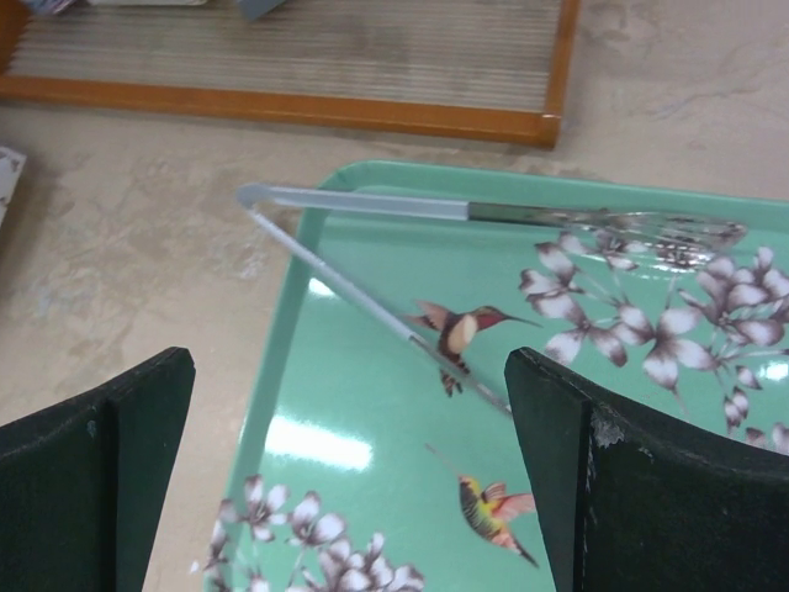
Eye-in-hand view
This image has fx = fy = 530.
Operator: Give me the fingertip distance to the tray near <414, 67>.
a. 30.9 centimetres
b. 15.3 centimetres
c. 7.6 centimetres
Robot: a.
